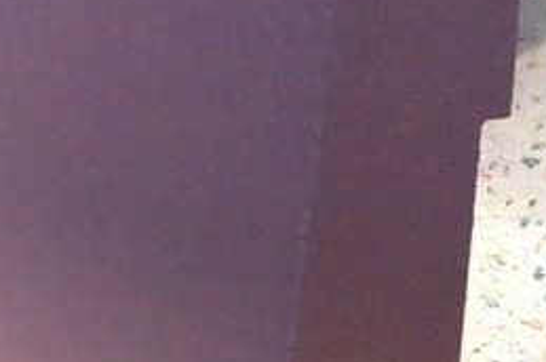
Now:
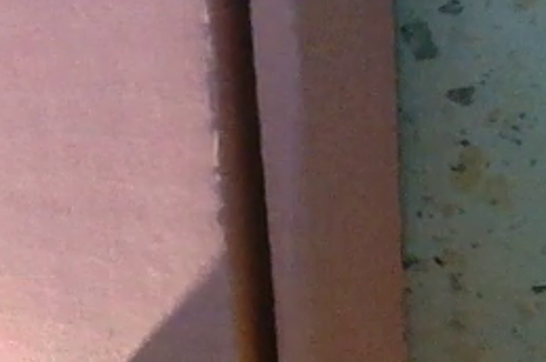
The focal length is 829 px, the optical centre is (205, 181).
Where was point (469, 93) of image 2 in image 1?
out of view
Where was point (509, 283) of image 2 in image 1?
out of view
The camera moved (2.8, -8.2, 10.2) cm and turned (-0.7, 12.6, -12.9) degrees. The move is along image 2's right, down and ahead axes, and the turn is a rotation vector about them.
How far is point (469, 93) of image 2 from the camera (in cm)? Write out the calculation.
In image 1: out of view, so can't triangulate
Estimated depth ≈ 9.2 cm
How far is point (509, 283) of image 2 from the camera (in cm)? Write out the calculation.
In image 1: out of view, so can't triangulate
Estimated depth ≈ 9.6 cm
